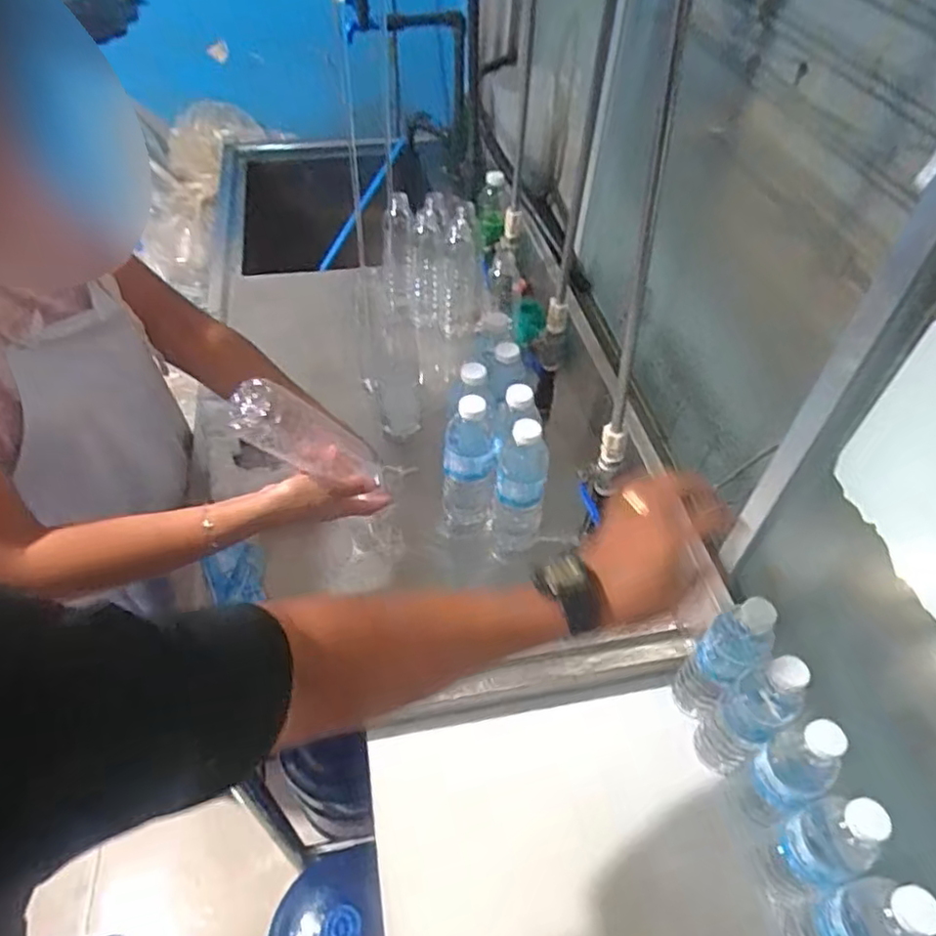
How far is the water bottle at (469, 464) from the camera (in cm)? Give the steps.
Opposite edges: (468, 394), (468, 533)
Physical size: about 17.9 cm
Apparent size = 533 - 394 = 139 px
Focal length: about 660 px
Depth = focal length * physical size / apparent size = 660 * 17.9 / 139 = 85.0 cm
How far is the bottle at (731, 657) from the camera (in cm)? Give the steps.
Opposite edges: (674, 697), (776, 610)
Physical size: about 14.9 cm
Apparent size = sqrt((776 - 674)^2 + (697 - 610)^2) = 134 px
Depth = focal length * physical size / apparent size = 660 * 14.9 / 134 = 73.4 cm
